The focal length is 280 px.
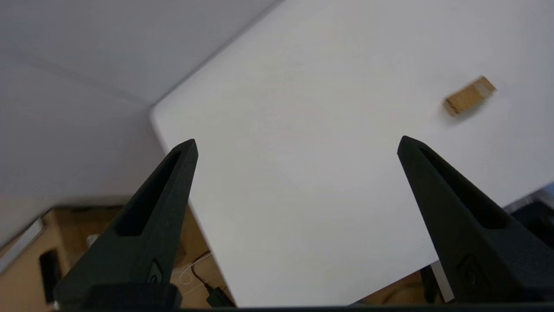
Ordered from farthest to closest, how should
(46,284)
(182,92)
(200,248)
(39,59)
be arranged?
(200,248)
(46,284)
(182,92)
(39,59)

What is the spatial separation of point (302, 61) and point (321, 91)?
81 mm

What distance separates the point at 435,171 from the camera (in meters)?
0.099

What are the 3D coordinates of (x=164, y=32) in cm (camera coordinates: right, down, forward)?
(-22.6, -24.6, 53.5)

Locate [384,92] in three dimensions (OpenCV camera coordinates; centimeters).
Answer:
(19.3, -12.5, 52.0)

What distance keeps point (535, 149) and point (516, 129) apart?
0.040 m

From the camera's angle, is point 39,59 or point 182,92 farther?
point 182,92

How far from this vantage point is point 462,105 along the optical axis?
43.7 centimetres

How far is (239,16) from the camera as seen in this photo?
590 mm

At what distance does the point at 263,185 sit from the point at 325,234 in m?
0.158

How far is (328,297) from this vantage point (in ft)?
1.676

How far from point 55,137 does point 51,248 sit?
25.39 inches

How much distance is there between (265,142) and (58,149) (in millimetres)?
504

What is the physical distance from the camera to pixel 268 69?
612 millimetres

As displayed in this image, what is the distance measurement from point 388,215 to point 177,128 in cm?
51.1

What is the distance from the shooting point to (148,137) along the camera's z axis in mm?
799

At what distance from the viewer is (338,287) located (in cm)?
50.7

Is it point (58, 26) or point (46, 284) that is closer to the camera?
point (58, 26)

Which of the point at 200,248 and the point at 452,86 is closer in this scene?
the point at 452,86

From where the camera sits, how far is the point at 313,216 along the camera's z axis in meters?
0.539

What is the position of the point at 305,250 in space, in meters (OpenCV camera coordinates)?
(0.046, 0.175, 0.536)

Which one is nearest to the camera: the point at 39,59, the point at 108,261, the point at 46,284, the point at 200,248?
the point at 108,261

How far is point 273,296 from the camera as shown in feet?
1.791
